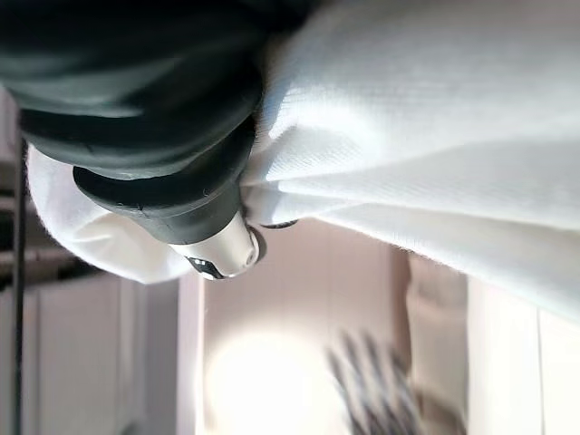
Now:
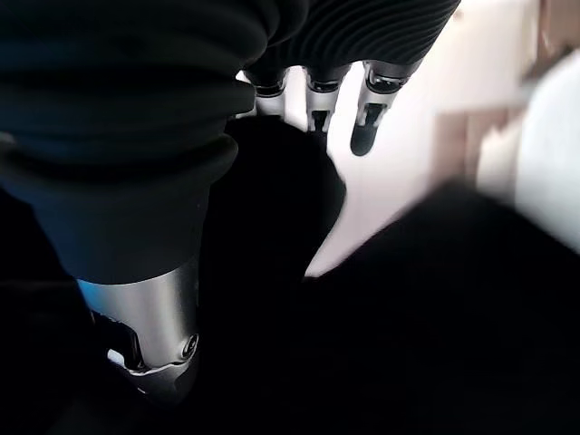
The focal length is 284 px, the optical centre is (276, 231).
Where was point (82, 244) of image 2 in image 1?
on the gripper
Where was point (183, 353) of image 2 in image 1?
on the gripper
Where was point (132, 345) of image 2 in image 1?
on the gripper
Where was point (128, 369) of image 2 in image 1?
on the gripper
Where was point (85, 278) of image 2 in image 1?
on the gripper
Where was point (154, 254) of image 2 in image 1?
on the gripper
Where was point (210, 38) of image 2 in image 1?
on the gripper
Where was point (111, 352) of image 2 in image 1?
on the gripper
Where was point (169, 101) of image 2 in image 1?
on the gripper
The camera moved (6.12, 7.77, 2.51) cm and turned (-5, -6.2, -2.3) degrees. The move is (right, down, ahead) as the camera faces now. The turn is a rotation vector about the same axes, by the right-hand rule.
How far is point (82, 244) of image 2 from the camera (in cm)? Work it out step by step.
In image 1: it moves with the camera, so can't triangulate
Depth ≈ 6.0 cm
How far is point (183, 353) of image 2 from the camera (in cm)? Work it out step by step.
In image 1: it moves with the camera, so can't triangulate
Depth ≈ 7.6 cm
